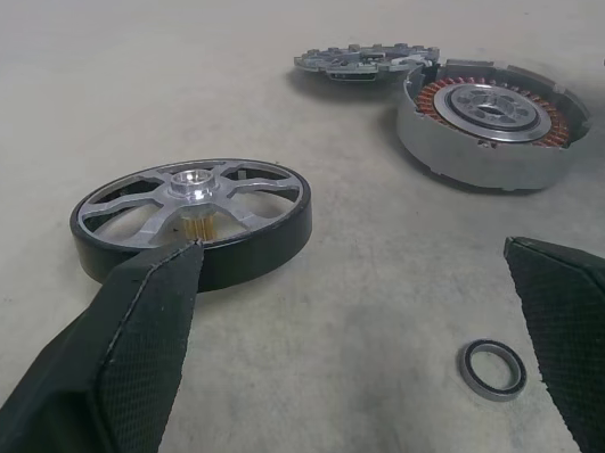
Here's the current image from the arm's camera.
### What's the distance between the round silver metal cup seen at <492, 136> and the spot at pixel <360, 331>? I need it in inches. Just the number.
4.1

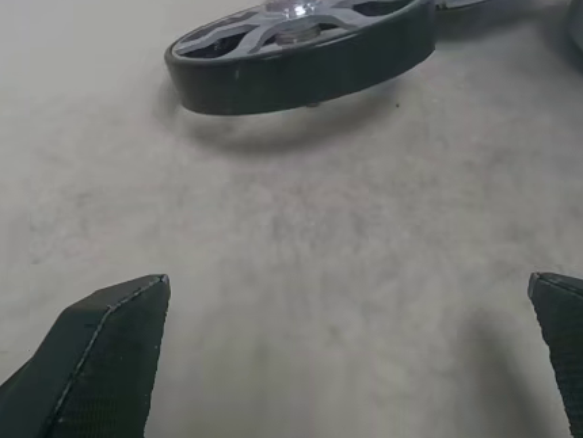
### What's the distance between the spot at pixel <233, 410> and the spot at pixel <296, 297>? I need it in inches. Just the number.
1.1

